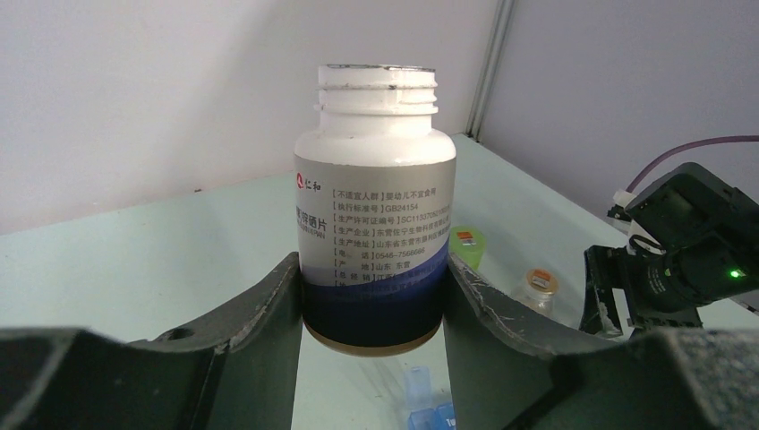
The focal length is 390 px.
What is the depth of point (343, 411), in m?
0.389
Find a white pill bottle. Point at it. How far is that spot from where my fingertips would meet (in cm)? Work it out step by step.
Where the fingertips would meet: pixel (378, 265), depth ~ 14.9 cm
White pill bottle: pixel (375, 160), depth ~ 10.0 cm
Forward = object depth - fingertip depth = 10.0 - 14.9 = -4.9 cm
Right of the fingertips ~ 0.0 cm
Down from the fingertips ~ -3.3 cm
Straight-line distance = sqrt(forward**2 + right**2 + down**2) = sqrt((-4.9)**2 + 0.0**2 + (-3.3)**2) = 5.9 cm
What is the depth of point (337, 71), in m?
0.100
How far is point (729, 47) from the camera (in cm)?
57.3
